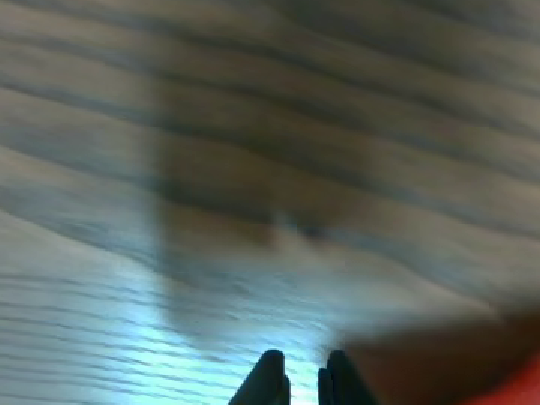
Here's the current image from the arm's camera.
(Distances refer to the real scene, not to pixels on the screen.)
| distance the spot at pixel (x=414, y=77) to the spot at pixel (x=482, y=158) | 2.6 cm |
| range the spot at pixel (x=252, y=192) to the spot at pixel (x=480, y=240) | 5.9 cm |
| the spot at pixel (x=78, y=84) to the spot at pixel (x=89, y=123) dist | 0.9 cm |
